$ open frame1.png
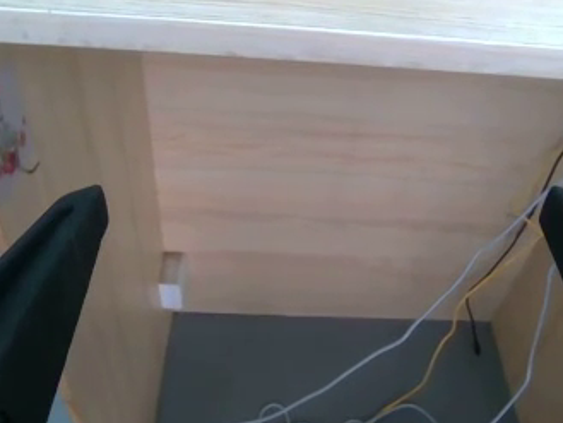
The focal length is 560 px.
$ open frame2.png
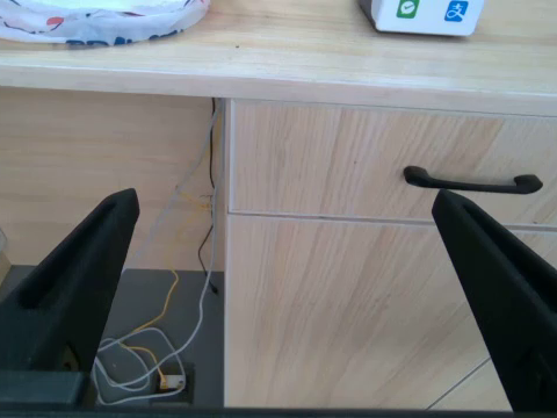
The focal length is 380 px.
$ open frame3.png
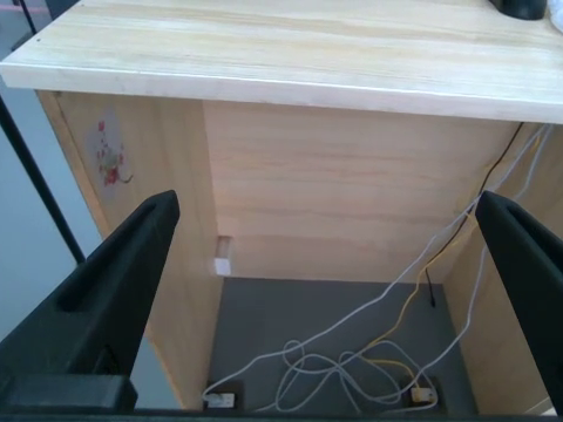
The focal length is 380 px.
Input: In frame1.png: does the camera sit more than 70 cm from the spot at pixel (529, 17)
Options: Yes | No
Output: No
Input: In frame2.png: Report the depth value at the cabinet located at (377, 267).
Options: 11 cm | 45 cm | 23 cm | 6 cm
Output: 45 cm
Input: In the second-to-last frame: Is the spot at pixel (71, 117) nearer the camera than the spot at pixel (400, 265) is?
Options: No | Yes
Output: No
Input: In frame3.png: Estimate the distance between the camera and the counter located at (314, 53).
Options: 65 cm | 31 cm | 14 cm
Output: 31 cm
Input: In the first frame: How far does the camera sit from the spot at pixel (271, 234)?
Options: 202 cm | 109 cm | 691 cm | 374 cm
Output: 109 cm
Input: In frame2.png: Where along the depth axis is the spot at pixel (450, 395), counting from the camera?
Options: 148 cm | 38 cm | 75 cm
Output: 75 cm
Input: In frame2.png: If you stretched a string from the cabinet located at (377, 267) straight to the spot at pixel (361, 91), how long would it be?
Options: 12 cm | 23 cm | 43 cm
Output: 23 cm
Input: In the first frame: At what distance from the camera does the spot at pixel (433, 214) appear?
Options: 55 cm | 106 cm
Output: 106 cm
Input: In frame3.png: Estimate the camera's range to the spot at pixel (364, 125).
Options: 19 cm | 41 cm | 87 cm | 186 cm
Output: 87 cm
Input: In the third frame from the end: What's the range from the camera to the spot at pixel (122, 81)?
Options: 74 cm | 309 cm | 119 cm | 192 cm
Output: 74 cm
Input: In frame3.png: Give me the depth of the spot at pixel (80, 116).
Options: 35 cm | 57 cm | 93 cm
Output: 35 cm
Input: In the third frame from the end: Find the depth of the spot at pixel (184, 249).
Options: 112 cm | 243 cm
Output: 112 cm
